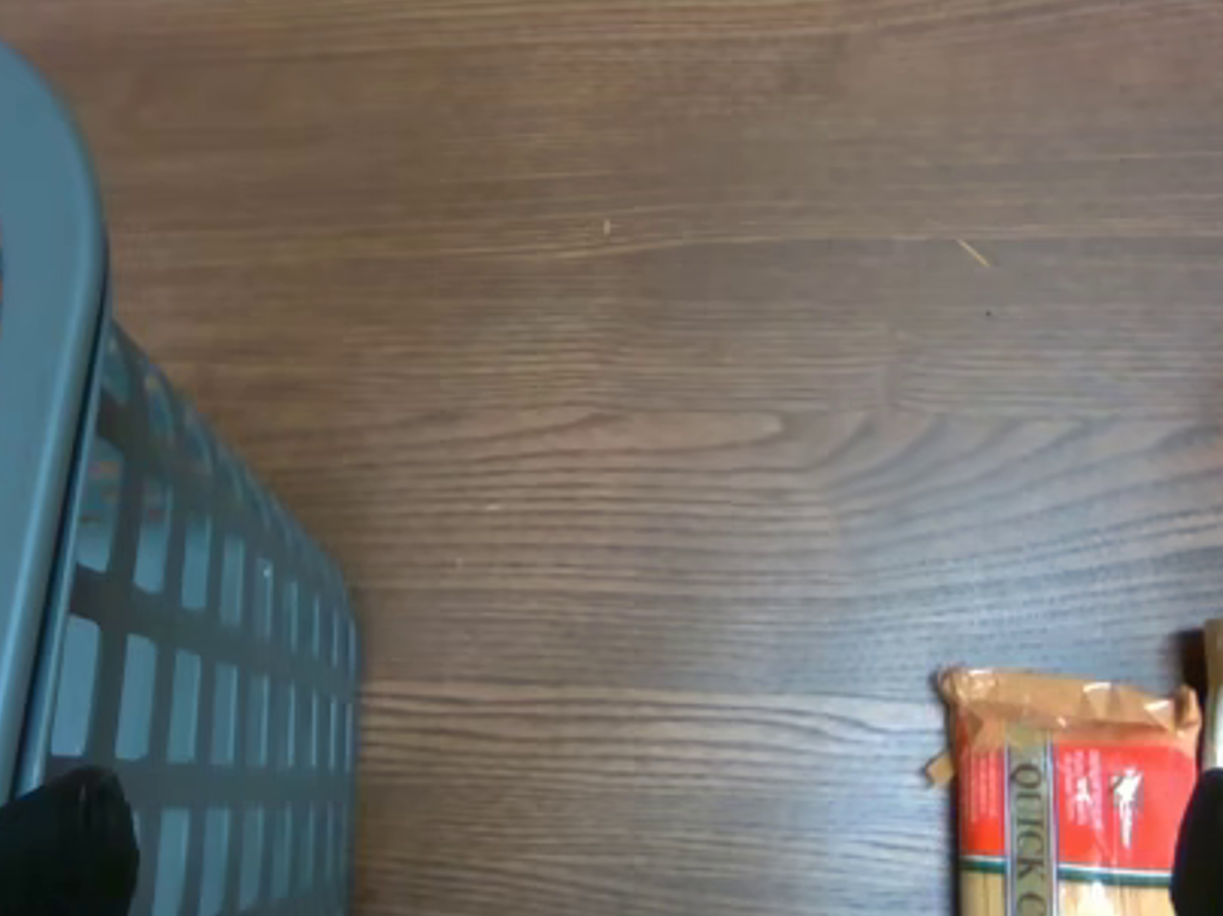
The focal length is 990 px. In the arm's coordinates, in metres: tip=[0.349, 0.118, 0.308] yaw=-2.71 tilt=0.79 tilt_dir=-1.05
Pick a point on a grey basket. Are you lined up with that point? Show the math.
Grey basket: pixel (4, 592)
Where the gripper would land, going straight down: (700, 821)
Error right in the picture ≈ -0.100 m
Error up in the picture ≈ 0.031 m
Picture right, in the arm's axes = (cos(yaw), sin(yaw)) = (cos(-2.71), sin(-2.71)) = (-0.908, -0.418)
Picture up, in the arm's axes = (-sin(yaw), cos(yaw)) = (0.418, -0.908)
Move = error right * picture right + error up * picture up = -0.100 * (-0.908, -0.418) + 0.031 * (0.418, -0.908) = (0.104, 0.014) m
New position = tip + move = (0.349, 0.118) + (0.104, 0.014) = (0.453, 0.132) m
Distance to move = sqrt(0.104^2 + 0.014^2) = 0.105 m
Lined up (within 0.02 m)? 0.105 >= 0.02, so no
